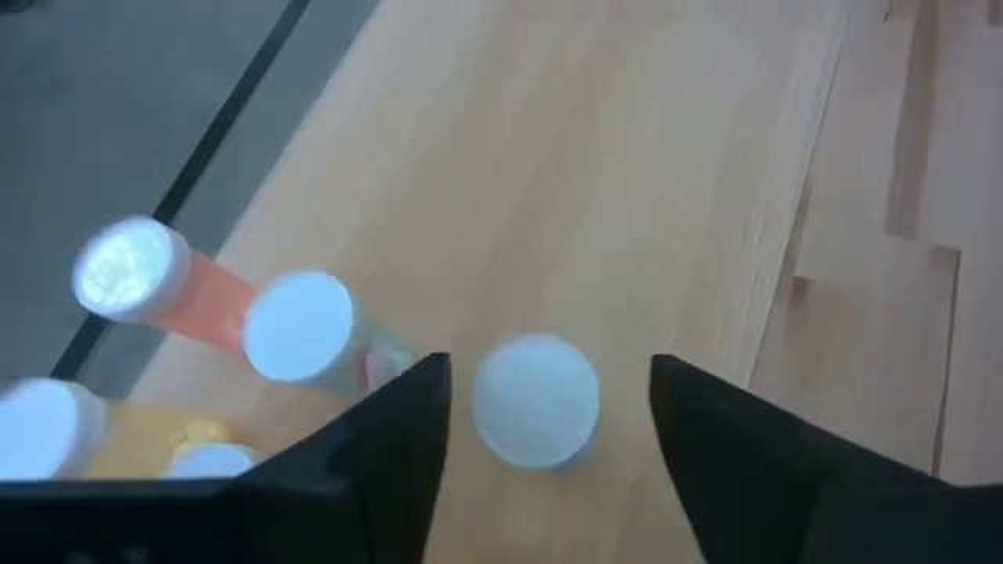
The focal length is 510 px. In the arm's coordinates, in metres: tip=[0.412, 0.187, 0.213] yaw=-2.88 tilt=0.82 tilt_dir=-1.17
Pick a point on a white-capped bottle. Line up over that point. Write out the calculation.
White-capped bottle: at (535, 398)
Where the gripper would land: (552, 375)
Error right in the picture ≈ -0.003 m
Error up in the picture ≈ -0.007 m
Picture right, in the arm's axes = (cos(yaw), sin(yaw)) = (cos(-2.88), sin(-2.88)) = (-0.966, -0.259)
Picture up, in the arm's axes = (-sin(yaw), cos(yaw)) = (0.259, -0.966)
Move = error right × picture right + error up × picture up = -0.003 × (-0.966, -0.259) + (-0.007) × (0.259, -0.966) = (0.001, 0.008) m
Target = tip + move = (0.412, 0.187) + (0.001, 0.008) = (0.413, 0.195) m
Length of the move = √(0.001² + 0.008²) = 0.008 m
Lined up already (within 0.02 m)? 0.008 < 0.02, so yes
